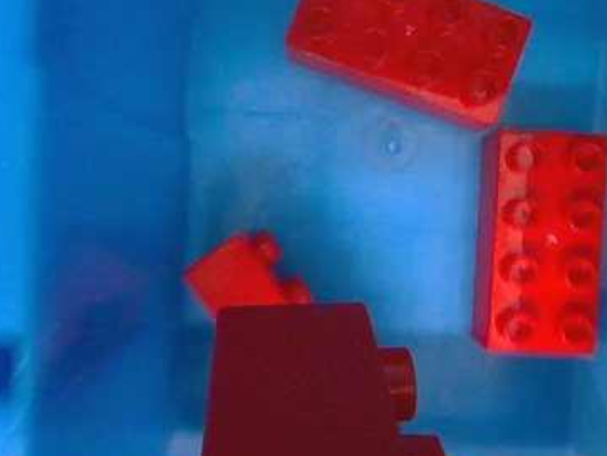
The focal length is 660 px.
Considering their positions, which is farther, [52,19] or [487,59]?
[487,59]

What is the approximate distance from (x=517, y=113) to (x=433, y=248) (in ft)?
0.161

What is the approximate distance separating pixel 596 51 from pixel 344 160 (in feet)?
0.276

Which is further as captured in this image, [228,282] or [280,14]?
[280,14]

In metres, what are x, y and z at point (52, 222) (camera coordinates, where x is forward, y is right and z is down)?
(0.106, -0.040, -0.001)

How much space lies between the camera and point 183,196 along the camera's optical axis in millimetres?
198

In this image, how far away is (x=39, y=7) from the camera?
100 mm

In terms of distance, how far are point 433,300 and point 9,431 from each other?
137 mm

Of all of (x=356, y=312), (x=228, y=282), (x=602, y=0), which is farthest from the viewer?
(x=602, y=0)

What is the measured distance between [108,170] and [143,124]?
0.026m

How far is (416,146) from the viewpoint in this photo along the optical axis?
20.4 centimetres

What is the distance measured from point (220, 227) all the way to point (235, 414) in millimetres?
138

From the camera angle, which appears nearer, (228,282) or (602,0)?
(228,282)

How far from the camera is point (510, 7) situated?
0.202m

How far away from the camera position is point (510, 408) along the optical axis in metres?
0.206

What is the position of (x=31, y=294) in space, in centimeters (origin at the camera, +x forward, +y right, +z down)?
(10.0, -4.2, 1.0)

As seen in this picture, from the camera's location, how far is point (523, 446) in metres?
0.206

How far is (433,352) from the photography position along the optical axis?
0.675 feet

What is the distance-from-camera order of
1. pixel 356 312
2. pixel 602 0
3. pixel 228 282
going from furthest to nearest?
1. pixel 602 0
2. pixel 228 282
3. pixel 356 312

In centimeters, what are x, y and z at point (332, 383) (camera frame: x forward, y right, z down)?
(7.6, 0.3, 1.8)

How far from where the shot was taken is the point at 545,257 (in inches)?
7.27

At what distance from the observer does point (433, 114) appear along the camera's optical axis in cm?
20.0
